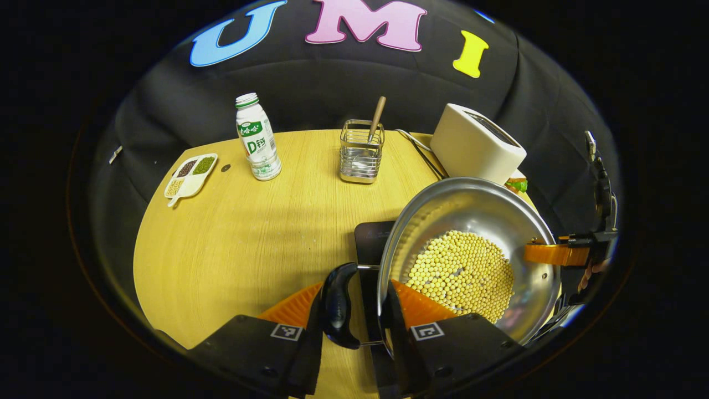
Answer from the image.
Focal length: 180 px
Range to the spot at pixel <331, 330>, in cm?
8.3 cm.

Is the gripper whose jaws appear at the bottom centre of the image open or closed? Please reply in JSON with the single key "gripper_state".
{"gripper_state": "closed"}

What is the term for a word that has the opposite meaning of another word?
An antonym

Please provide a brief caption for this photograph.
Robotic grippers at a tabletop cooking scene

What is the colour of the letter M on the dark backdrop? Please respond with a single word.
Pink

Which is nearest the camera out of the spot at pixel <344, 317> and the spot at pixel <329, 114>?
The spot at pixel <344, 317>.

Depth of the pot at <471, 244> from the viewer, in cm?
21.1 cm.

